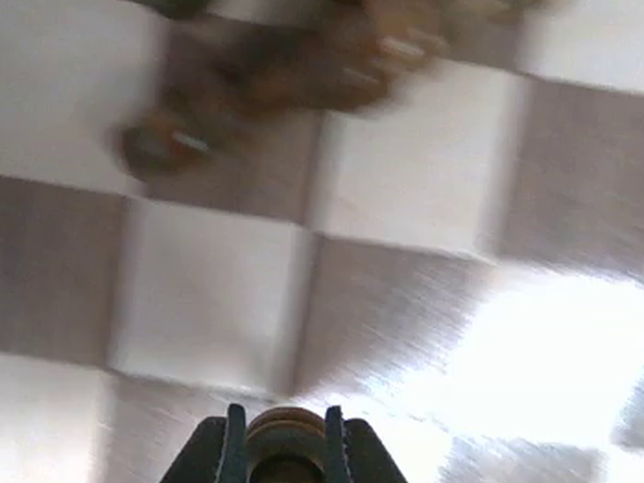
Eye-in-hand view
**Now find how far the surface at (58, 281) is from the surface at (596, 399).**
0.094 m

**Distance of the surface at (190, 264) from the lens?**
0.119 m

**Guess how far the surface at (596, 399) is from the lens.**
0.129 m

